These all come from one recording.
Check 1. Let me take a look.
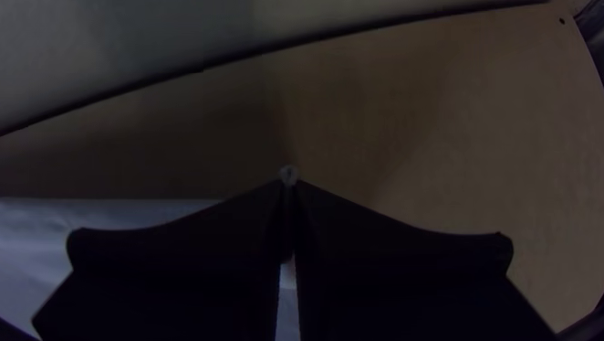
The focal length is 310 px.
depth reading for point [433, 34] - 19.4 cm
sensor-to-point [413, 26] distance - 19.6 cm
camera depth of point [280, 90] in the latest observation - 19.9 cm
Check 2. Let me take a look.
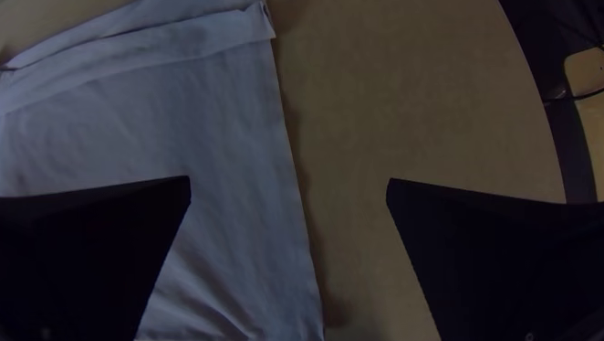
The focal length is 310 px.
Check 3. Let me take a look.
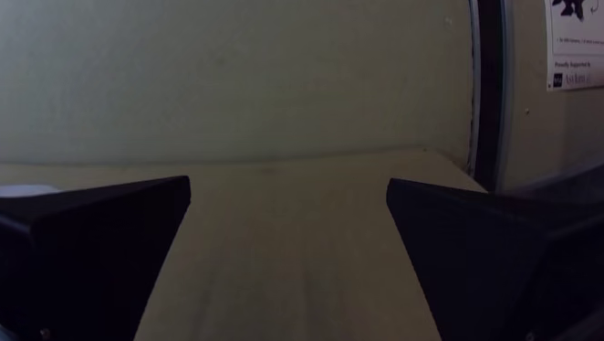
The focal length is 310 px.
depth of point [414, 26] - 50.3 cm
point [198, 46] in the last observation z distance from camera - 50.8 cm
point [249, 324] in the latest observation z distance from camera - 23.6 cm
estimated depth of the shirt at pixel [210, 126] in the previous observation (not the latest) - 28.3 cm
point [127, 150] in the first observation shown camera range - 20.4 cm
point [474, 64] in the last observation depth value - 53.0 cm
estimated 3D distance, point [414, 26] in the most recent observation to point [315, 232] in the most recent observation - 40.6 cm
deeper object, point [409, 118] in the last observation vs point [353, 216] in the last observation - point [409, 118] in the last observation
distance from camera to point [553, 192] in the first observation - 17.5 cm
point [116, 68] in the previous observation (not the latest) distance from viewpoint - 28.9 cm
